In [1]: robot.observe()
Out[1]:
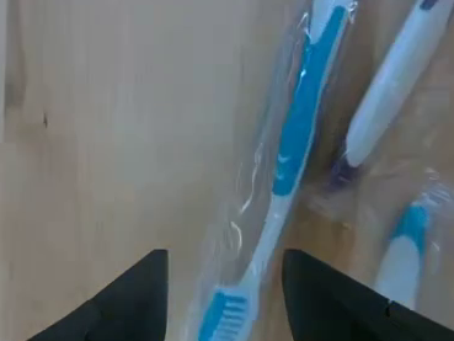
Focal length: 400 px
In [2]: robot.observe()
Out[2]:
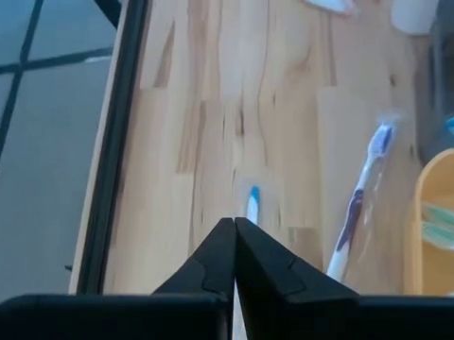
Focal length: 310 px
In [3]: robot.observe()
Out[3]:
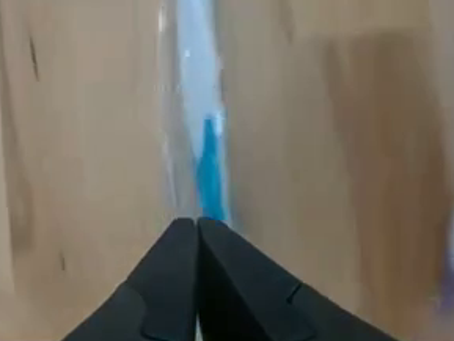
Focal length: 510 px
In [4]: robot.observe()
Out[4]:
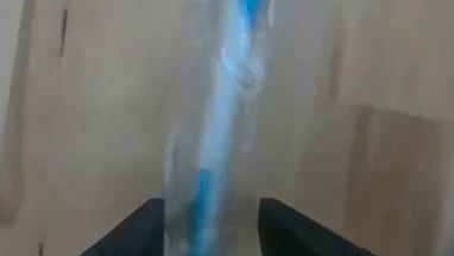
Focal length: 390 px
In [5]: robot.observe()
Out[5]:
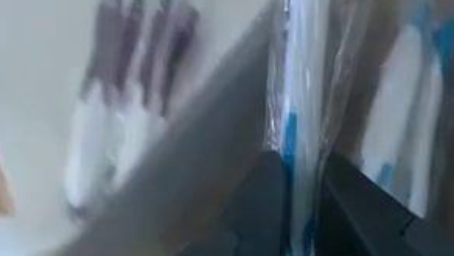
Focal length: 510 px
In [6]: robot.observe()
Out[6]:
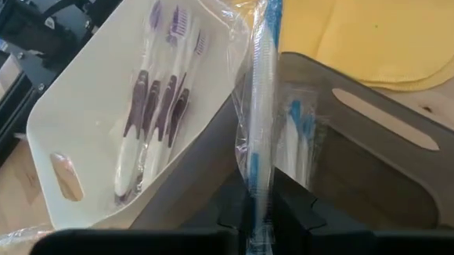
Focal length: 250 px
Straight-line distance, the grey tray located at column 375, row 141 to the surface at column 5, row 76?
About 583 millimeters.
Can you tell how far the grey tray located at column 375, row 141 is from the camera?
About 160 millimeters.
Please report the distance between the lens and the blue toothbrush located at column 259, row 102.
About 87 millimeters.
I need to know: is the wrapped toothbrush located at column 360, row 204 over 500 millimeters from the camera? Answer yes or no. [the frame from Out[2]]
No.
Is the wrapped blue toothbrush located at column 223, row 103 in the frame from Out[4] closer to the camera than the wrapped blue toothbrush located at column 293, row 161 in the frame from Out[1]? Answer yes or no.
Yes.
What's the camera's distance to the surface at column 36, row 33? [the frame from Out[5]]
About 287 millimeters.
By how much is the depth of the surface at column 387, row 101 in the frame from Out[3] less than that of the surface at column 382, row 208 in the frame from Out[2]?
131 millimeters.
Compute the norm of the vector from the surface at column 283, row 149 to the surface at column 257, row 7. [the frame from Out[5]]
About 170 millimeters.
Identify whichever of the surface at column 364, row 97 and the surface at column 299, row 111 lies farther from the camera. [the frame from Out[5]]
The surface at column 364, row 97.
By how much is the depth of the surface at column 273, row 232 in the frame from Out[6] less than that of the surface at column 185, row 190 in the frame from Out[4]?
27 millimeters.
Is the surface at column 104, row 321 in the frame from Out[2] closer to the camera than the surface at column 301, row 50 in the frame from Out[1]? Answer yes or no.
Yes.
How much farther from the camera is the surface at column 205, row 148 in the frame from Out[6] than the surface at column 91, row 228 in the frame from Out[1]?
29 millimeters.
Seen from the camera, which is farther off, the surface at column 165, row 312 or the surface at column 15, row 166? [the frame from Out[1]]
The surface at column 15, row 166.
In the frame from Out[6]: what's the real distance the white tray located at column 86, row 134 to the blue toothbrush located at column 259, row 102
About 217 millimeters.
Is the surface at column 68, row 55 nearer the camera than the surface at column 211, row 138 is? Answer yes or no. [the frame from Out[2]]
No.
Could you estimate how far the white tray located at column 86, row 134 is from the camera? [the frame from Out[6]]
About 247 millimeters.
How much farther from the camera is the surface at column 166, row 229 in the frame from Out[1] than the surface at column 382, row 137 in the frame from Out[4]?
27 millimeters.
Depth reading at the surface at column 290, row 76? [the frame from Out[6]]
About 148 millimeters.
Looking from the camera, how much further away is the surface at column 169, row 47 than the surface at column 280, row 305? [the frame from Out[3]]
About 83 millimeters.
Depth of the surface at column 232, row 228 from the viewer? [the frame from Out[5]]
About 71 millimeters.
